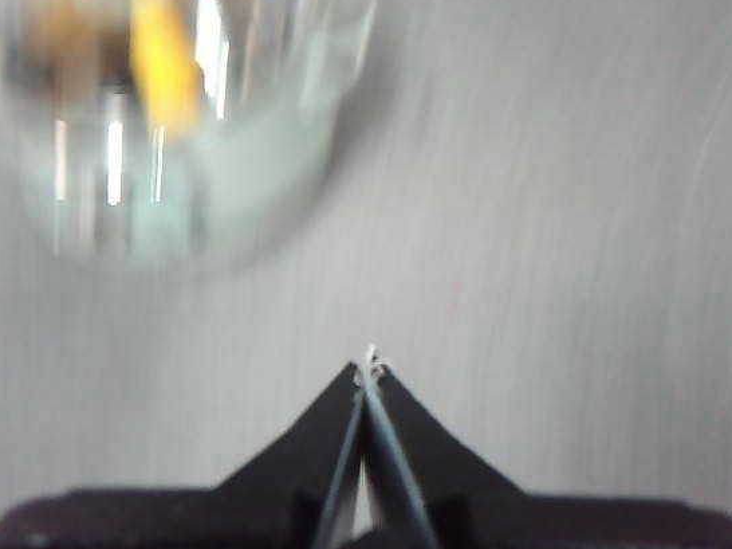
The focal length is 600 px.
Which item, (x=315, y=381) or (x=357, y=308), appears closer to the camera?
(x=315, y=381)

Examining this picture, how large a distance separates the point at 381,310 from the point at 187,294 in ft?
0.48

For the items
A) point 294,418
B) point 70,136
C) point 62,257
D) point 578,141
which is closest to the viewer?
point 70,136

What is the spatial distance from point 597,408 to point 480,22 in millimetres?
407

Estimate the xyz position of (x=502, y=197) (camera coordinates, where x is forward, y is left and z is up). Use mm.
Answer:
(498, -113, 63)

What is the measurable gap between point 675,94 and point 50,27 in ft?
1.75

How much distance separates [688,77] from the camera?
1.854 ft

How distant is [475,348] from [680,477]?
0.15 meters

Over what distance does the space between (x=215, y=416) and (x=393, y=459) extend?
0.34 meters

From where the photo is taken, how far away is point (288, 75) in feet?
1.27

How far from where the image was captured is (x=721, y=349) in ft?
1.38

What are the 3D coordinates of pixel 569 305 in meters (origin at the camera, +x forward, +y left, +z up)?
(0.443, -0.149, -0.023)

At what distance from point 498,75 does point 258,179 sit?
28.1cm

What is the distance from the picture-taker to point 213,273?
466 millimetres

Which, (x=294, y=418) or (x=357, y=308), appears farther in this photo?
(x=357, y=308)

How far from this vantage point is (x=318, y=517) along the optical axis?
77 mm

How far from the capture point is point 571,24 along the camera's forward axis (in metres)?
0.61

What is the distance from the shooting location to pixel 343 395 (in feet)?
0.37

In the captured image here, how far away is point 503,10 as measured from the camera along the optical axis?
622 millimetres

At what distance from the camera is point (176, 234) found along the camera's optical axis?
16.39 inches

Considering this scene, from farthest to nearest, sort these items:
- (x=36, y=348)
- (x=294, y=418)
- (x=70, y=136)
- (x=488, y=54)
(x=488, y=54)
(x=36, y=348)
(x=294, y=418)
(x=70, y=136)

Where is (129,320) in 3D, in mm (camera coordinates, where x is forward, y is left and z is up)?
(448, 174, -33)
